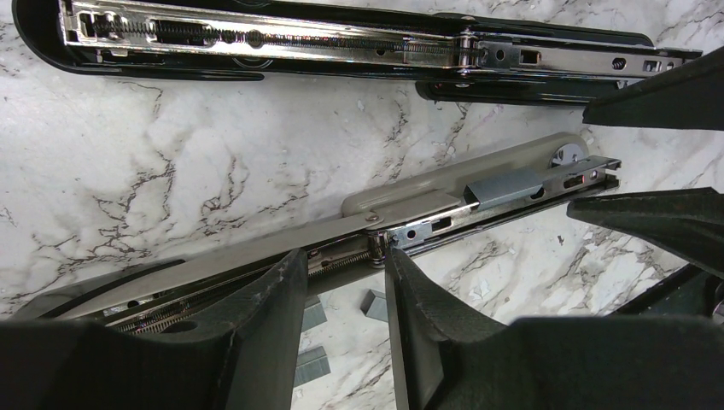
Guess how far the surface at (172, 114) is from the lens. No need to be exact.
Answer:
Roughly 14 cm.
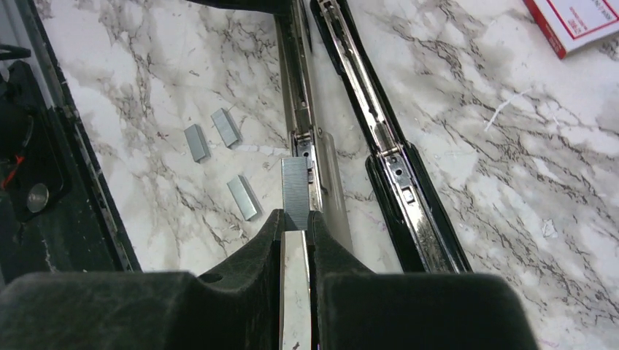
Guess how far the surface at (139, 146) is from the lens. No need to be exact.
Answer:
Roughly 30 cm.
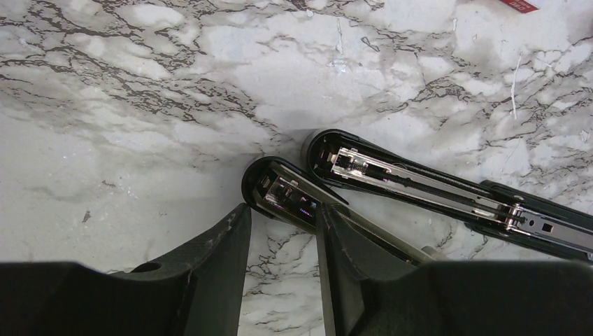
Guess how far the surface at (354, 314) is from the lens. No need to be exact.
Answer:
Roughly 6 cm.
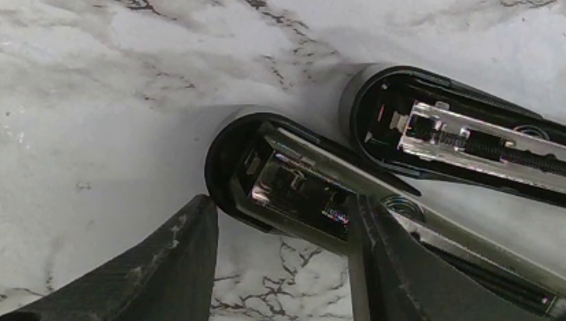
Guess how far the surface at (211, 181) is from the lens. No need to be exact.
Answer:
Roughly 16 cm.
